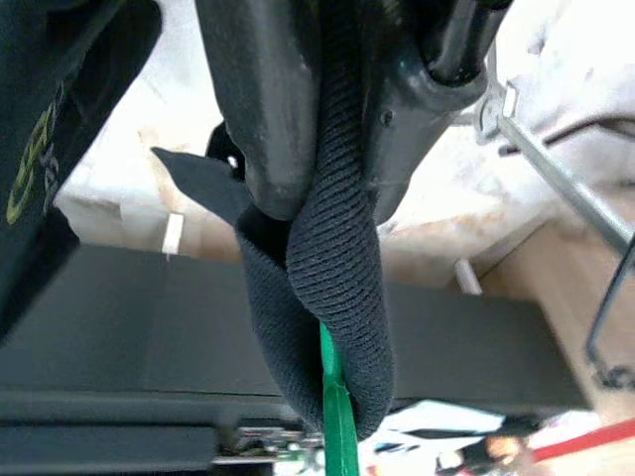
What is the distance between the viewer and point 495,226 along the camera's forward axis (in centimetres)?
126.3

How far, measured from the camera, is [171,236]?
1.071 meters

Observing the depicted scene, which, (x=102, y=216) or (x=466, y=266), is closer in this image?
(x=102, y=216)

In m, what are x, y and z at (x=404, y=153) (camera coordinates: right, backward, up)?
(0.014, -0.065, 0.015)

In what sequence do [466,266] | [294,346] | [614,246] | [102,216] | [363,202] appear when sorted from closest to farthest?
[363,202] → [294,346] → [614,246] → [102,216] → [466,266]

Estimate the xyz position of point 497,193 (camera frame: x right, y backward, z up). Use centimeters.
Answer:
(52.4, -114.8, 14.5)

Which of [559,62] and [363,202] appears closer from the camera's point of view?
[363,202]

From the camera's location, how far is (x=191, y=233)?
1.160 metres

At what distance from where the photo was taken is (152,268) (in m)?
0.891

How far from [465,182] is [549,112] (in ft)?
0.852

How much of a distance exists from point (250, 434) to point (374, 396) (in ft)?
2.961

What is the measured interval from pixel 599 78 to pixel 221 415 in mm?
1124

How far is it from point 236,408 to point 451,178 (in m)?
0.794

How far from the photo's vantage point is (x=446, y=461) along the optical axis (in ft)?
3.689

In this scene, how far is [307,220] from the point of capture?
0.232 feet

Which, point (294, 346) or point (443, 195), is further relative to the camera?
point (443, 195)

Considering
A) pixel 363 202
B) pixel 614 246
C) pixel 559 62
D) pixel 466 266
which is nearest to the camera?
pixel 363 202

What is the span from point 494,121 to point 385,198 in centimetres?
58.7

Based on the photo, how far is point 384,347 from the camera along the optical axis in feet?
0.297

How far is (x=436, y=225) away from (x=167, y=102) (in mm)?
831

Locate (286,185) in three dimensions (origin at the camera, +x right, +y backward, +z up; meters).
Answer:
(-0.006, -0.070, 0.010)

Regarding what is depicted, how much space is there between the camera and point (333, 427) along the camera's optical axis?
0.091 metres

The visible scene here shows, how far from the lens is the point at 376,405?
10.0cm
